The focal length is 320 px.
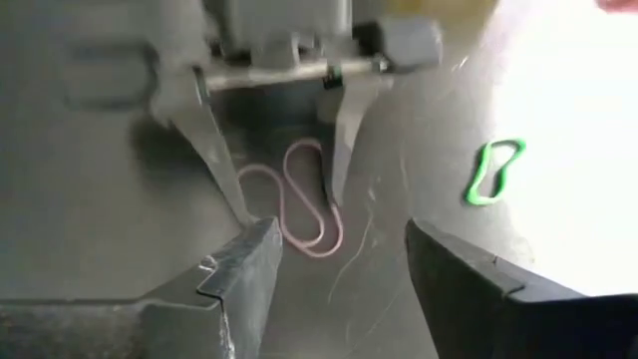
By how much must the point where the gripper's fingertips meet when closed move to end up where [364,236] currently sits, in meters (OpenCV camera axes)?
(0.020, 0.019, 0.106)

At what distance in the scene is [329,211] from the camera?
216 millimetres

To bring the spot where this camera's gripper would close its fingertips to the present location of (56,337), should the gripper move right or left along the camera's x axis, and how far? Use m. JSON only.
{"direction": "left", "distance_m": 0.038}

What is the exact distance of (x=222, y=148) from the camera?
0.176m

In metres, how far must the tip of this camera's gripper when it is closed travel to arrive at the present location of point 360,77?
0.103

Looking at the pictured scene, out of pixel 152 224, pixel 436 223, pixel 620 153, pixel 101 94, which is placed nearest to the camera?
pixel 101 94

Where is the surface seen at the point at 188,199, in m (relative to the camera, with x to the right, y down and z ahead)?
(-0.080, 0.012, 0.199)

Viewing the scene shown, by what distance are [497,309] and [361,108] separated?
144mm

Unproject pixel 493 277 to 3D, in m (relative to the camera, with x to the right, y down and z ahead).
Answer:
(0.036, 0.020, 0.066)

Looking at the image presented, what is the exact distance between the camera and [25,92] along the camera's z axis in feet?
0.650

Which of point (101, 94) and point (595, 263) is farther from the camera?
point (595, 263)

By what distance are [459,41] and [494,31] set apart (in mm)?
44

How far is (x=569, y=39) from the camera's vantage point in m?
0.317

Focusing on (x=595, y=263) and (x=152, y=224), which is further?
(x=595, y=263)

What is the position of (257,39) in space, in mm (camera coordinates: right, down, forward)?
(-28, -63, 146)

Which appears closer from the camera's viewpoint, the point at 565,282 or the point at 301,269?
the point at 301,269

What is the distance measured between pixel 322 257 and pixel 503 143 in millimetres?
177

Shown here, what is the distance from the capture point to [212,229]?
0.648 feet

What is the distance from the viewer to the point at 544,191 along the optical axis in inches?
10.08

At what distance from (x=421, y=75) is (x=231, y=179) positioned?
17.7 cm

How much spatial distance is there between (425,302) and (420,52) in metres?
0.133

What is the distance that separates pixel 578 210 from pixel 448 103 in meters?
0.136

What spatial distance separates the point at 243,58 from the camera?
0.563ft

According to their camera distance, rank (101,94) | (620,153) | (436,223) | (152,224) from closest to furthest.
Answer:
(101,94), (152,224), (436,223), (620,153)

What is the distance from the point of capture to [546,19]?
31.9cm

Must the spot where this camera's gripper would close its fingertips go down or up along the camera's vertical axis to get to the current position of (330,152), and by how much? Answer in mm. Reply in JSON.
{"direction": "up", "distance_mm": 35}

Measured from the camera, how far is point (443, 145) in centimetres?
24.9
